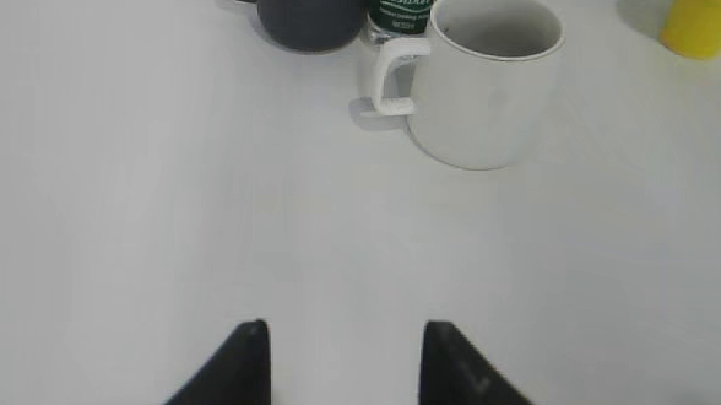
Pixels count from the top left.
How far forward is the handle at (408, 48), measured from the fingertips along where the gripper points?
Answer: Approximately 277 mm
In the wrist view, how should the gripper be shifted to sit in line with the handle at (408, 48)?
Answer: 42 mm right and 31 mm up
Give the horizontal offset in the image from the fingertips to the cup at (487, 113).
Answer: 90 mm right
